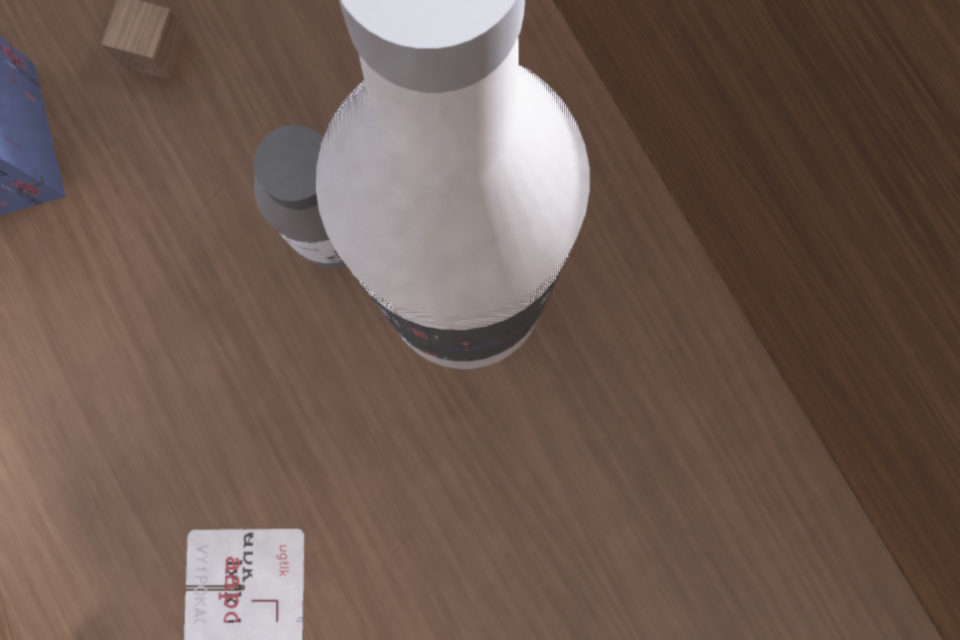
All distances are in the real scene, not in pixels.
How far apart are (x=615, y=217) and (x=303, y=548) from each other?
0.22 meters

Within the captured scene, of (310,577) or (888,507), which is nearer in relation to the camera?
(310,577)

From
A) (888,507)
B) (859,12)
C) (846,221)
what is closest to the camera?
(859,12)

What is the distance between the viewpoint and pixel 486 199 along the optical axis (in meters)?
0.20

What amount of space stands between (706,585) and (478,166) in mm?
291

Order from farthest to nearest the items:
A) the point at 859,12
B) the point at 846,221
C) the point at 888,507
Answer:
the point at 888,507, the point at 846,221, the point at 859,12

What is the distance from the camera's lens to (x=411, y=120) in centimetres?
16.4

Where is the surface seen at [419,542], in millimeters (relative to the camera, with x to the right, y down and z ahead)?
(-28, 104, 416)

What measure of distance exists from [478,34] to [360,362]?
30.7 centimetres

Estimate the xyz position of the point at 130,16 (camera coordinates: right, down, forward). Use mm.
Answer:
(-166, -144, 424)

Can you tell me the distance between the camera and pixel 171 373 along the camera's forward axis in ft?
1.40

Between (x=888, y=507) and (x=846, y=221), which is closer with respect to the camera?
(x=846, y=221)

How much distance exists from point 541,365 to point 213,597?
7.33 inches

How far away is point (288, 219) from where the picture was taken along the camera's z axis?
1.177 ft

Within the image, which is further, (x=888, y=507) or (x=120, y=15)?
(x=888, y=507)

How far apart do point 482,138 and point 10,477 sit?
34.7cm

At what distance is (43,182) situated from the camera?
0.42 meters

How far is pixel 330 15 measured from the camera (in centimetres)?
45.1

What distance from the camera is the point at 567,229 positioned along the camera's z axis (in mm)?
239

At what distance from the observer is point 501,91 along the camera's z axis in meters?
0.16

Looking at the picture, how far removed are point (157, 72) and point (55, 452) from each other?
0.624 ft

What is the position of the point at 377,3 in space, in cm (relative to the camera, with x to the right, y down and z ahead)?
(-1.5, -4.7, 13.3)

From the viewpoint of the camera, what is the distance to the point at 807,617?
41.1cm
